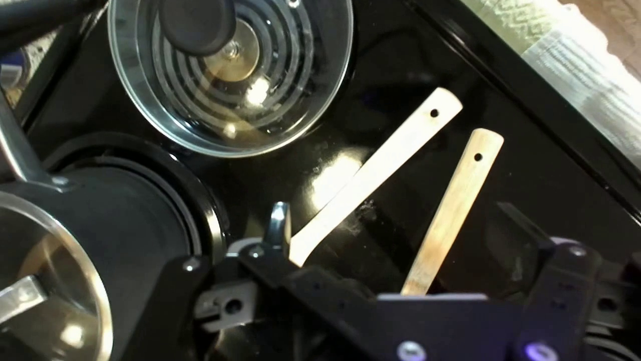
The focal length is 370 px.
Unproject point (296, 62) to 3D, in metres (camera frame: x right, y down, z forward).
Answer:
(-0.022, -0.100, 0.308)

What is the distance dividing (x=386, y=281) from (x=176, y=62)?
0.279 metres

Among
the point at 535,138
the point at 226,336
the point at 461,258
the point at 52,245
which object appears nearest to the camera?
the point at 52,245

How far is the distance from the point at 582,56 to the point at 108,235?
424mm

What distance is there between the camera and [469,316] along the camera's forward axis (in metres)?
0.090

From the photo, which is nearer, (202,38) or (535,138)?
(202,38)

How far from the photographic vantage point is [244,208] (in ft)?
1.177

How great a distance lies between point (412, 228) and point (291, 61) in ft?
0.594

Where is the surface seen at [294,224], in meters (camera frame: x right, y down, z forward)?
(-0.027, 0.041, 0.353)

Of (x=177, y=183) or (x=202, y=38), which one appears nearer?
(x=202, y=38)

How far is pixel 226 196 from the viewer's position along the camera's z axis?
14.15 inches

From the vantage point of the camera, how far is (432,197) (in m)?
0.325

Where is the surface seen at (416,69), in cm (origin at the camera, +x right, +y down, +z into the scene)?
(7.7, -9.3, 30.4)

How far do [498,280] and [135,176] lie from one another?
0.352 metres

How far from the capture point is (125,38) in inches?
12.55

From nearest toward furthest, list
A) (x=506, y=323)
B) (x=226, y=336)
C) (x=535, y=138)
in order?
(x=506, y=323) < (x=535, y=138) < (x=226, y=336)

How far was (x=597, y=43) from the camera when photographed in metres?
0.327

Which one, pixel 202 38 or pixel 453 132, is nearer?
pixel 202 38

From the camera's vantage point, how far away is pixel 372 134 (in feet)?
1.056

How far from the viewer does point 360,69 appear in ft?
1.026

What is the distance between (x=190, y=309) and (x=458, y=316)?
6.6 cm

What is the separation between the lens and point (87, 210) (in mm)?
273

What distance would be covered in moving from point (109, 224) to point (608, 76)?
442mm
